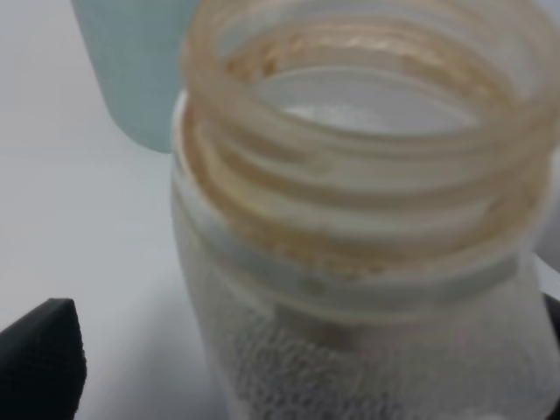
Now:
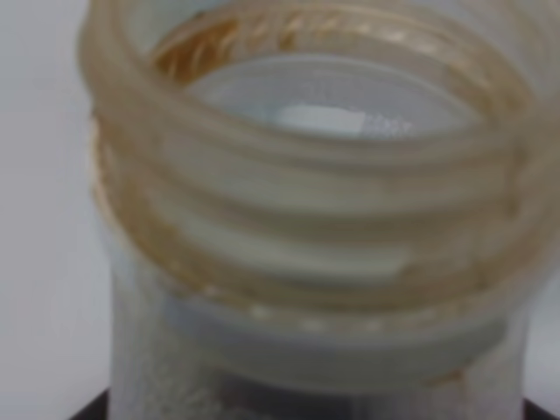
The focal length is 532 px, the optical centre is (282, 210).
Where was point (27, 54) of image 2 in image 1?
[3, 33]
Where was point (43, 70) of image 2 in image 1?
[17, 49]
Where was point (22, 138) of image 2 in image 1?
out of view
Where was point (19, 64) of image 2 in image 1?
out of view
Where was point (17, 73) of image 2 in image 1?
out of view
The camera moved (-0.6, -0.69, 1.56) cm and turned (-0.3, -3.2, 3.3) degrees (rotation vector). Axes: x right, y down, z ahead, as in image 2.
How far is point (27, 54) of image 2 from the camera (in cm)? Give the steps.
Same point in image 1: (3, 33)
Lens distortion: small
Corrected for the turn = (3, 33) rotated by (0.3, 3.2, -3.3) degrees = (30, 50)
Shift in y = 50 - 54 = -4 px, too small to triangulate
Depth by eye ≈ 26.6 cm
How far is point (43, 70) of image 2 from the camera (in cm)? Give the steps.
Same point in image 1: (17, 49)
Lens distortion: small
Corrected for the turn = (17, 49) rotated by (0.3, 3.2, -3.3) degrees = (44, 65)
Shift in y = 65 - 70 = -5 px, too small to triangulate
Depth by eye ≈ 25.7 cm
